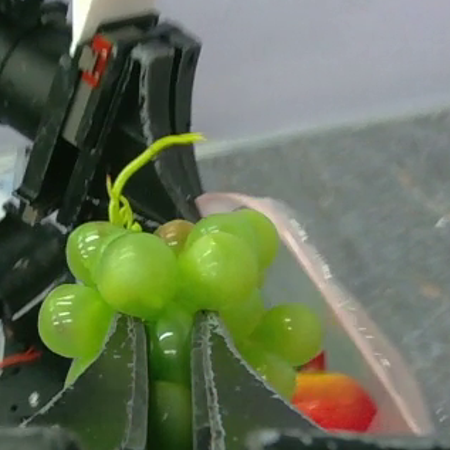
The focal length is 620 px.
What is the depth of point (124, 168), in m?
0.283
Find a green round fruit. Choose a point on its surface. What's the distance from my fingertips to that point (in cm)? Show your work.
Where the fingertips would meet: at (175, 317), depth ≈ 15.0 cm
Green round fruit: at (136, 267), depth ≈ 12.8 cm
Forward = object depth − fingertip depth = 12.8 − 15.0 = -2.2 cm
Right of the fingertips ≈ -0.8 cm
Down from the fingertips ≈ -1.3 cm
Total distance = √(forward² + right² + down²) = √((-2.2)² + (-0.8)² + (-1.3)²) = 2.7 cm
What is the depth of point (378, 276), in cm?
61.0
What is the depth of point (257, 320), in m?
0.152
